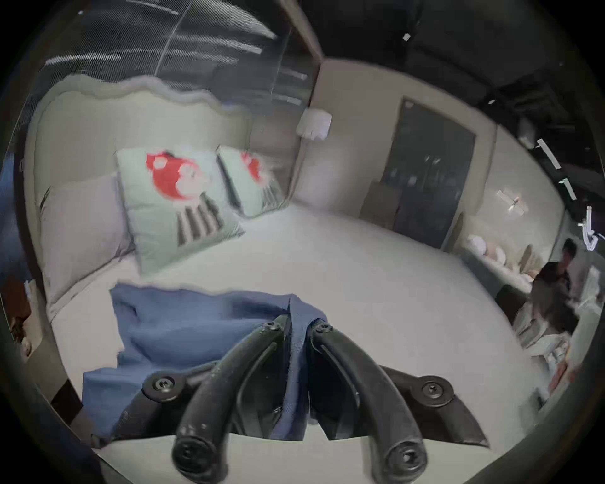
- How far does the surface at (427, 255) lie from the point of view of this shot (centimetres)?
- 99.5 centimetres
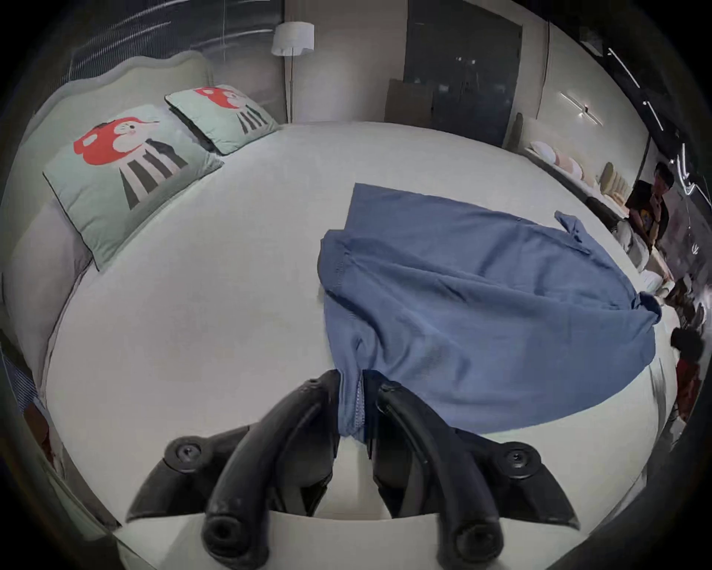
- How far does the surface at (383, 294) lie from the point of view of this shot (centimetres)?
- 17.4 centimetres
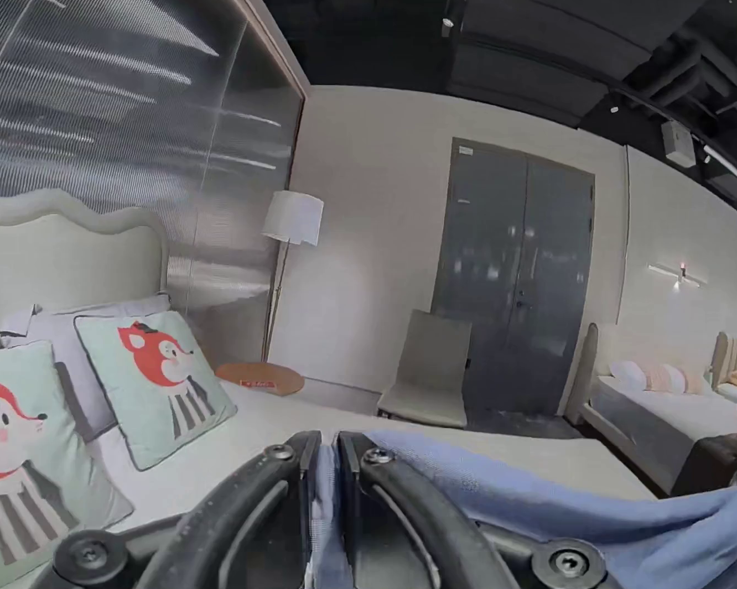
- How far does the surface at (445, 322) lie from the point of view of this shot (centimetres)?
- 180.1 centimetres
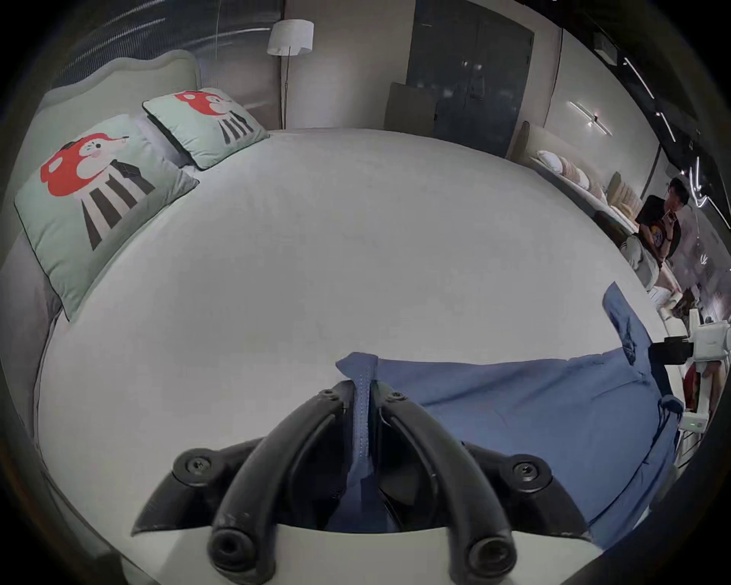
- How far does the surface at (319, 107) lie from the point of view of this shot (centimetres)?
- 173.7 centimetres
